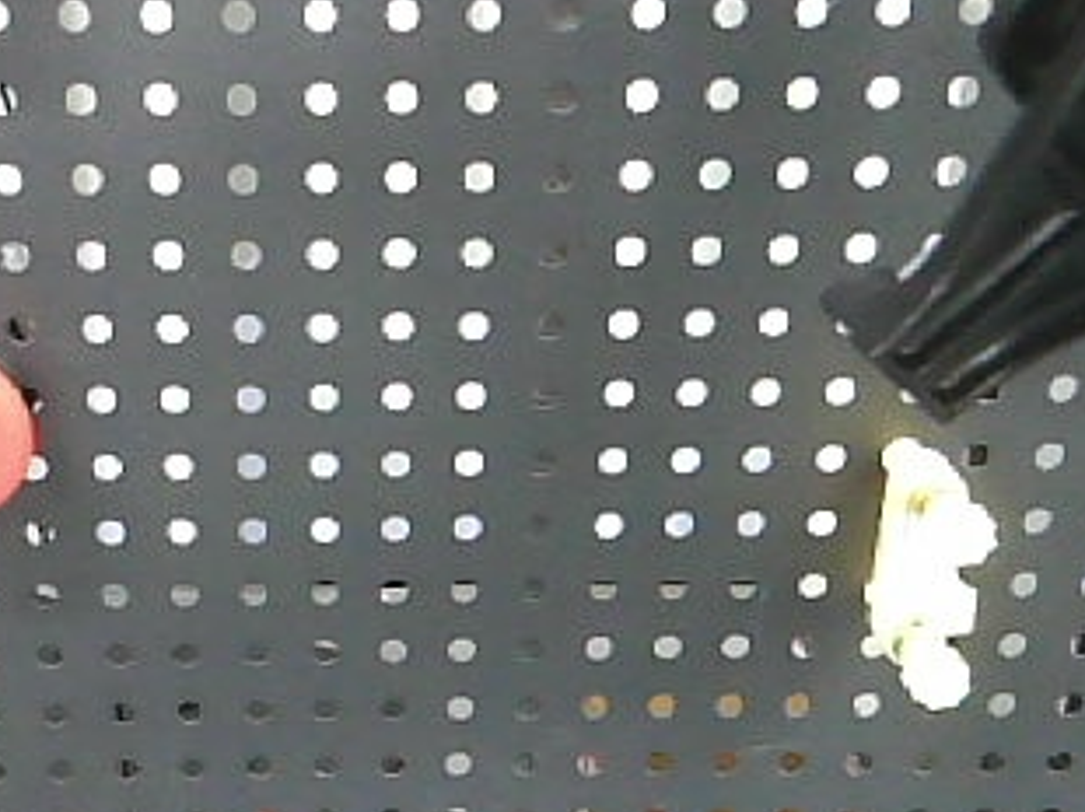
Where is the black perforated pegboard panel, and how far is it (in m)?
(211, 614), 0.392 m
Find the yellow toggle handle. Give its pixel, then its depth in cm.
(939, 526), 34.4 cm
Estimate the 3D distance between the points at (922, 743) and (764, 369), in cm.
10.6
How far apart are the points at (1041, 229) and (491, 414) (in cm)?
14.3
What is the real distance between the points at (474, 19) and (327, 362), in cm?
7.5
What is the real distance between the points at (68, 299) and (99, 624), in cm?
7.7
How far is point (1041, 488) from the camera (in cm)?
38.3
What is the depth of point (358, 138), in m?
0.343
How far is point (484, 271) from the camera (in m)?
0.356
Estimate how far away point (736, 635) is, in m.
0.394
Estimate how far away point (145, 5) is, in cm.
33.1
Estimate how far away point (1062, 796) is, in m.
0.416
